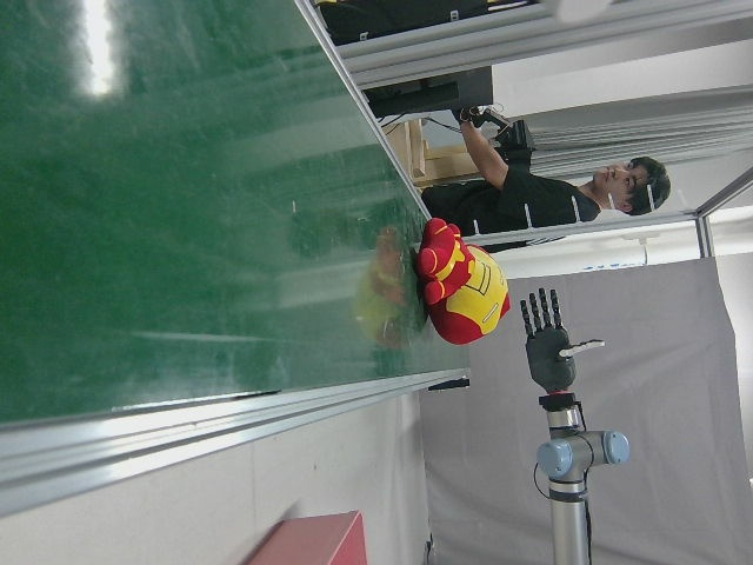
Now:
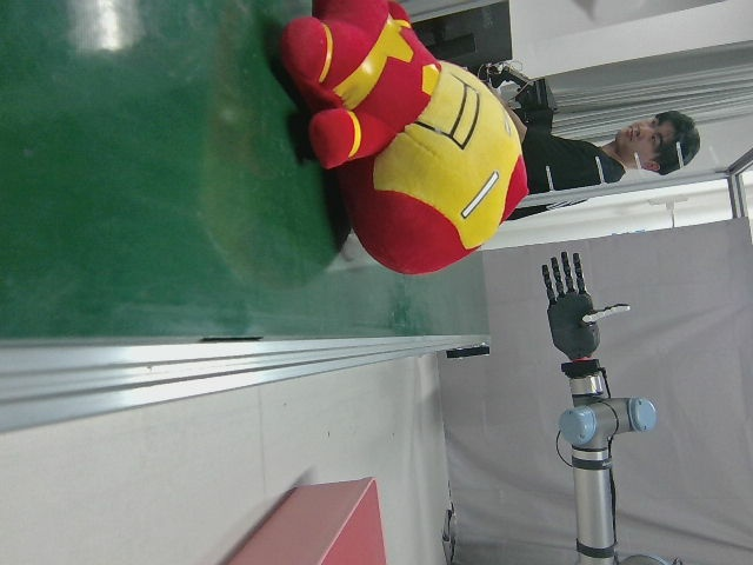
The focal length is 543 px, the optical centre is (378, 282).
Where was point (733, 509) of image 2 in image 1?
[705, 540]
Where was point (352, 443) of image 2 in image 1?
[337, 476]
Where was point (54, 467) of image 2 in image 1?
[67, 504]
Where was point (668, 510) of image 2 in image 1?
[643, 542]
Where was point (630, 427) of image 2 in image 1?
[604, 460]
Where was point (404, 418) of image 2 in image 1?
[386, 450]
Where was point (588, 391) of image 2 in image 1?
[565, 424]
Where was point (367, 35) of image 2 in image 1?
moved
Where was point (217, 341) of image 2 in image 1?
[247, 398]
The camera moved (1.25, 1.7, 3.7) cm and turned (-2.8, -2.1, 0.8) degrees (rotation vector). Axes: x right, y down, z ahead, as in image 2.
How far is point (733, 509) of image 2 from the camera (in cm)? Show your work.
Match in image 1: (705, 540)
Lens distortion: small
With the camera's turn undone = (705, 540) rotated by (2.8, 2.1, -0.8) degrees = (729, 509)
Parallax in x = 729 - 733 = -4 px, too small to triangulate
Depth by eye ~ 149.8 cm
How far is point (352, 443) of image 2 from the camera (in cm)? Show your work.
Match in image 1: (337, 476)
Lens distortion: small
With the camera's turn undone = (337, 476) rotated by (2.8, 2.1, -0.8) degrees = (360, 447)
Parallax in x = 360 - 352 = 8 px, too small to triangulate
Depth by eye ~ 91.5 cm
